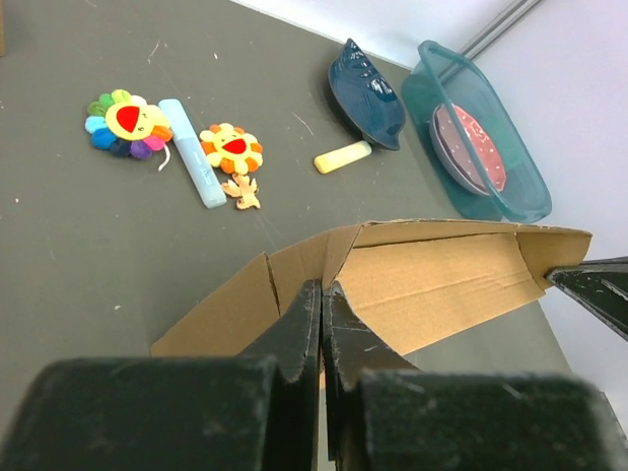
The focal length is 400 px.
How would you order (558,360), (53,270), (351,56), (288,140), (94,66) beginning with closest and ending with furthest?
(53,270)
(94,66)
(288,140)
(351,56)
(558,360)

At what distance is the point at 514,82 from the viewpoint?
2.625 feet

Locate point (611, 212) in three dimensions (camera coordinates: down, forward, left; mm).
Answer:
(-40, 681, -522)

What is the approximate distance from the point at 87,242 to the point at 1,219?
0.183 ft

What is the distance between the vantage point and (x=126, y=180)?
35.1 centimetres

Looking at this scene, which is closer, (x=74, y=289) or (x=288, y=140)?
(x=74, y=289)

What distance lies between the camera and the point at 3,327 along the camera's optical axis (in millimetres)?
257

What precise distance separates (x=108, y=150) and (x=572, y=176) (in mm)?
763

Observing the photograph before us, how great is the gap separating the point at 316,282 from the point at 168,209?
0.26 m

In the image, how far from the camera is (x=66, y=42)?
374mm

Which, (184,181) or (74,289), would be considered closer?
(74,289)

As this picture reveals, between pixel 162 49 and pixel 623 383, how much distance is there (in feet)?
2.87

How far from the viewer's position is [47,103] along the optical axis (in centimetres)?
33.8

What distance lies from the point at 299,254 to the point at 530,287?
9.45 inches

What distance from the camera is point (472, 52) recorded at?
33.49 inches

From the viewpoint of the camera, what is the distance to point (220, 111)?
0.45 metres

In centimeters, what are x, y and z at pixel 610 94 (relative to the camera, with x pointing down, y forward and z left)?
(-24.4, 67.7, -51.5)

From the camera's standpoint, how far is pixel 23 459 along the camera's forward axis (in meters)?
0.03

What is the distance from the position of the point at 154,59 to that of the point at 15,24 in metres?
0.12

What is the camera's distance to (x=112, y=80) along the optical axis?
1.264ft

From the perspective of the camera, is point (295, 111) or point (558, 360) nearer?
point (295, 111)

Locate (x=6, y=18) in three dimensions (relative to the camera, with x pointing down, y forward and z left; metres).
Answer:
(-0.189, 0.350, 0.269)

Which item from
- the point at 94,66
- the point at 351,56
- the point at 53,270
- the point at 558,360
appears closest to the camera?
the point at 53,270
